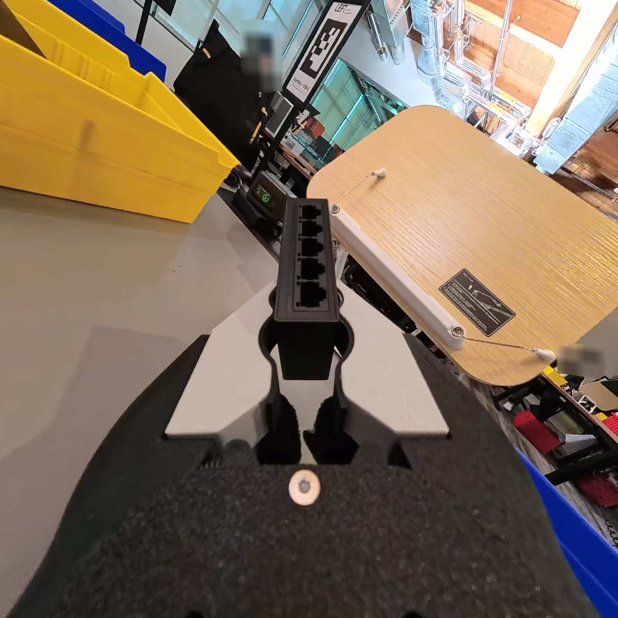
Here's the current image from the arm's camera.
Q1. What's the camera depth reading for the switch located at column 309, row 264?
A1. 115 mm.

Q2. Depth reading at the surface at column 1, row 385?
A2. 123 mm.

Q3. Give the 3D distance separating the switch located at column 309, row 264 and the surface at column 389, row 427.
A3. 73 mm.

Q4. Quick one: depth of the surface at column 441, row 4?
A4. 3083 mm.

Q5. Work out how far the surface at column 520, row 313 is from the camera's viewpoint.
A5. 270 mm.

